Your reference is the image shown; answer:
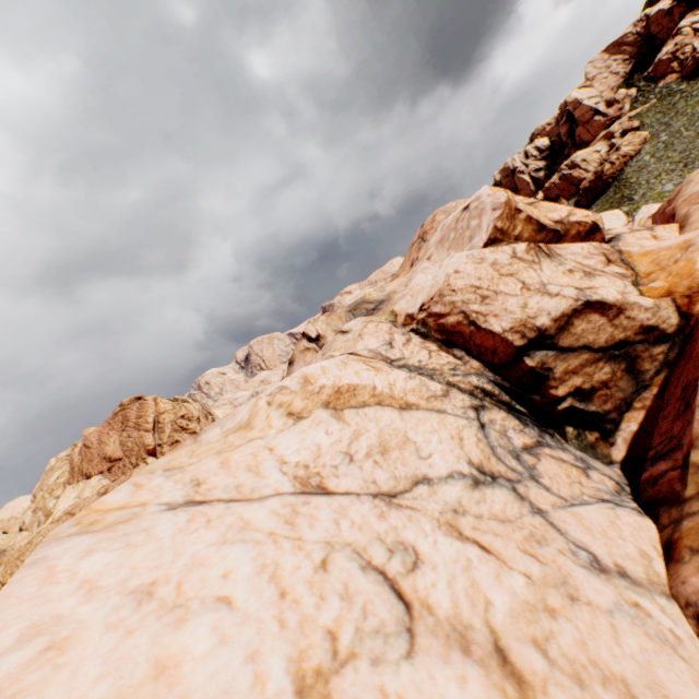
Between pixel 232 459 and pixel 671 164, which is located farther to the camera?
pixel 671 164

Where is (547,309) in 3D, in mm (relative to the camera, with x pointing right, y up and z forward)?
(6837, 1375, 12055)

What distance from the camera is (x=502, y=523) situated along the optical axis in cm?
766

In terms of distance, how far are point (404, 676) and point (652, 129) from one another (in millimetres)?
75395

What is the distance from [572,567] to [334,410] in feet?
20.5

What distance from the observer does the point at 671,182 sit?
1750 inches

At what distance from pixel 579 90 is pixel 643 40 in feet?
35.9

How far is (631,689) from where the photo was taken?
4.60 m

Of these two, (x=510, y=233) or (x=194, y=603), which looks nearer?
(x=194, y=603)

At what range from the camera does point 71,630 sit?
4.06m

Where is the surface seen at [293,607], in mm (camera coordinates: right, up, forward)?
(-763, -3505, 4742)

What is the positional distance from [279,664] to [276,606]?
70 centimetres

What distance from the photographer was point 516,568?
6.42 meters

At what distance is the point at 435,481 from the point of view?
847cm

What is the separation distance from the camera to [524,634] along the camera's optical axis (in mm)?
5168

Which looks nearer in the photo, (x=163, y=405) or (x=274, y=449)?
(x=274, y=449)

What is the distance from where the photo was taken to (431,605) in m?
5.32

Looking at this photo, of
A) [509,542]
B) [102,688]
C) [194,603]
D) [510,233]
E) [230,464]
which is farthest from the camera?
[510,233]

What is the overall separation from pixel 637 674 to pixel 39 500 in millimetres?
75155

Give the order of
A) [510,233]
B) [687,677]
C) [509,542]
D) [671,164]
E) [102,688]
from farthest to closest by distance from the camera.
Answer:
[671,164] > [510,233] > [509,542] > [687,677] > [102,688]

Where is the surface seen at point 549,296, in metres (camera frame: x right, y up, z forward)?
(7.00, 1.85, 12.21)

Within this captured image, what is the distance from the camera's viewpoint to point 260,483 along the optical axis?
24.3 ft

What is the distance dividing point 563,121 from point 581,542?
86.9 m
